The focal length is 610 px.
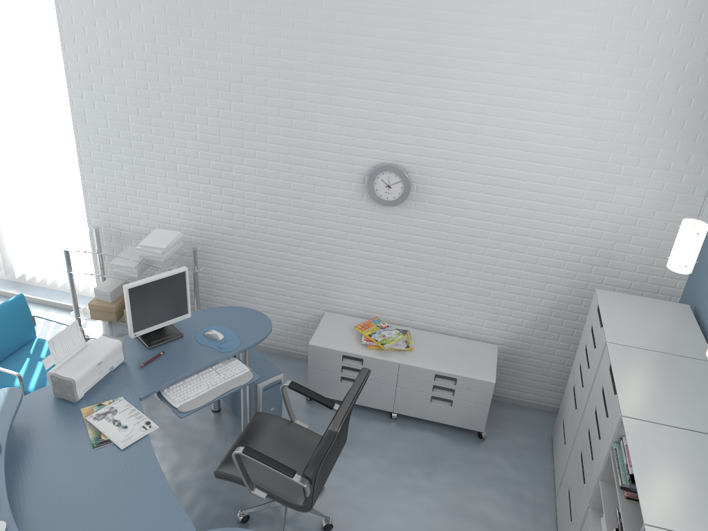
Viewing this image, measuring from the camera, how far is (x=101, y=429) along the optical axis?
2.87m

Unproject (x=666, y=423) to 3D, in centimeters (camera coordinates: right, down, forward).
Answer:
(134, 67, 262)

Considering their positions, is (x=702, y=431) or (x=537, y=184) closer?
(x=702, y=431)

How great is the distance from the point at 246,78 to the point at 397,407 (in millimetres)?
2358

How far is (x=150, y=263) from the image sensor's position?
4.13m

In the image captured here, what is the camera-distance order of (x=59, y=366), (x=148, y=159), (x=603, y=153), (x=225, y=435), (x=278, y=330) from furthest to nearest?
(x=278, y=330)
(x=148, y=159)
(x=225, y=435)
(x=603, y=153)
(x=59, y=366)

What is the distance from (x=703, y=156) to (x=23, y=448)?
376 cm

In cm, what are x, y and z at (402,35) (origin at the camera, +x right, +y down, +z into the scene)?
(27, -131, 350)

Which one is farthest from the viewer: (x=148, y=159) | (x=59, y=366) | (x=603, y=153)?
(x=148, y=159)

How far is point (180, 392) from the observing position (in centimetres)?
321

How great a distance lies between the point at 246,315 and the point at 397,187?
1.24 metres

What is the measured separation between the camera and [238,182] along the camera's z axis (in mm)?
4181

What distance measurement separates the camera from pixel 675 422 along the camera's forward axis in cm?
262

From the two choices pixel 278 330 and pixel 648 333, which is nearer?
pixel 648 333

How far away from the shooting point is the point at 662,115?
336 cm

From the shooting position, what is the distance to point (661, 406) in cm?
271

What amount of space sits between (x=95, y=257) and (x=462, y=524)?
312 centimetres

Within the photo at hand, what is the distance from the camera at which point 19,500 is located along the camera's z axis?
8.22ft

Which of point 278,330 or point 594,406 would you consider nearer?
point 594,406

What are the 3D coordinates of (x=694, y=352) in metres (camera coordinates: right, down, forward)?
(1.73, 0.44, 3.11)

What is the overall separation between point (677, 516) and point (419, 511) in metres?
1.63

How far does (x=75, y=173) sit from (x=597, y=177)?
11.9 ft

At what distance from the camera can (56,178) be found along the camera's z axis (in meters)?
4.65
